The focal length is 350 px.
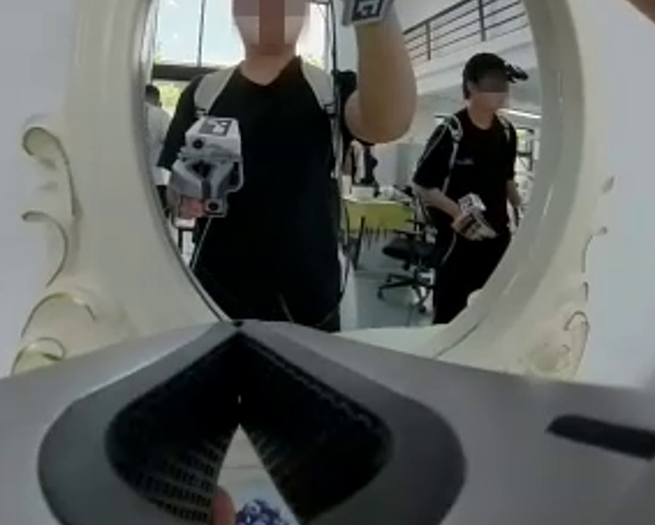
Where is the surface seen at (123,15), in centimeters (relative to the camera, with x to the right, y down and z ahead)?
(-13.3, -16.3, 16.7)

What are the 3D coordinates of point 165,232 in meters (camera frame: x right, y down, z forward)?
(-0.124, -0.019, 0.252)

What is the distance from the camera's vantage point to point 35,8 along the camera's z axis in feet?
0.463

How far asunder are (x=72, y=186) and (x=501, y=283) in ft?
1.450

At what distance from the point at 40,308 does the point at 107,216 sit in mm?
99

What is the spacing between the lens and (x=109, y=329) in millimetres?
241

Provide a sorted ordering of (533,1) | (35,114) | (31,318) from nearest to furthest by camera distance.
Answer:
(35,114) → (31,318) → (533,1)

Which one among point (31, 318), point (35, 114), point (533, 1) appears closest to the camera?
point (35, 114)

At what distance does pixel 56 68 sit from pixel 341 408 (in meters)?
0.258

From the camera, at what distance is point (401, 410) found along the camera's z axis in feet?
0.246

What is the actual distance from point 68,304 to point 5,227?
7.6 centimetres

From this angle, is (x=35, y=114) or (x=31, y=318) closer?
(x=35, y=114)

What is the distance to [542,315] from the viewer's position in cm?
41.0

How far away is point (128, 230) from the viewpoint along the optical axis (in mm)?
220

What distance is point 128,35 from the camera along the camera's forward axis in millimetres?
174

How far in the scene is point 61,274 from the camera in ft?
0.714

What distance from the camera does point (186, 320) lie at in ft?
0.845

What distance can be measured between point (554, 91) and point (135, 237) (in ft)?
1.555

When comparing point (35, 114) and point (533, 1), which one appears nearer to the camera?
point (35, 114)

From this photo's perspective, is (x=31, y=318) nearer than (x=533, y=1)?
Yes

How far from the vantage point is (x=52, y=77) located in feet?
0.543

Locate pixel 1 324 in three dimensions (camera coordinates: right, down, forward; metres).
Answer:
(-0.252, 0.070, 0.212)

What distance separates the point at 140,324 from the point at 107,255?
0.196 ft
